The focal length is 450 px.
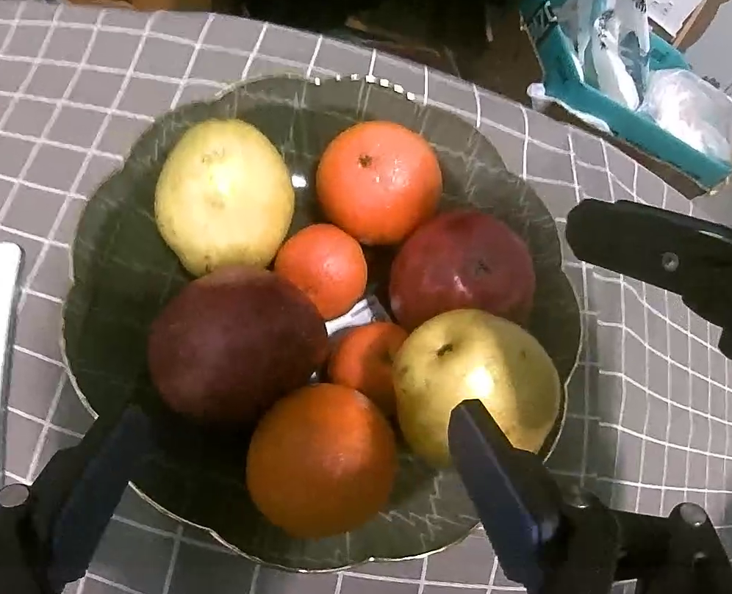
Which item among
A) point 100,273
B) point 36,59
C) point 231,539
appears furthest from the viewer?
point 36,59

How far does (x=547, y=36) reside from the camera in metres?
0.46

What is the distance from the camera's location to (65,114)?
228 mm

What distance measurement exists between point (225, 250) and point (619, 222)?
153 mm

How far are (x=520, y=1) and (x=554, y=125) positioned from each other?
331 mm

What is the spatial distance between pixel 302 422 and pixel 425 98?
9.17 inches

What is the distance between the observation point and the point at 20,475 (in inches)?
6.10

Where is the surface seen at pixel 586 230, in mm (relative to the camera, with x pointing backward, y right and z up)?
(-104, 57, 16)

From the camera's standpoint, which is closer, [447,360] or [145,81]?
[447,360]

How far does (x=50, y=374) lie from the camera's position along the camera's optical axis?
0.596 ft

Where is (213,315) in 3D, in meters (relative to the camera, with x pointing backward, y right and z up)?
(-0.158, -0.055, -0.007)

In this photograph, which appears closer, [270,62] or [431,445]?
[431,445]

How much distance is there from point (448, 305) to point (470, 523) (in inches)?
3.58

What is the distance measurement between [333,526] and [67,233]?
207 mm

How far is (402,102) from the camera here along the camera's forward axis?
241 mm

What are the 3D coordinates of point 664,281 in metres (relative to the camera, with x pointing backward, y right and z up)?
(-0.086, 0.069, 0.003)

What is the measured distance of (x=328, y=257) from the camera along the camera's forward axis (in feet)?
0.67

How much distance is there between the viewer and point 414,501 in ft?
0.69

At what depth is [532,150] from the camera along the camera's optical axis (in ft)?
0.99

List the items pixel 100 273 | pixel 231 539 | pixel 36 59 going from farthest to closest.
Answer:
pixel 36 59
pixel 100 273
pixel 231 539

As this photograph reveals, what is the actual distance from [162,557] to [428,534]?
0.12 metres

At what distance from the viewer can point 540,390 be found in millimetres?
146

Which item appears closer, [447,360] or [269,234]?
[447,360]
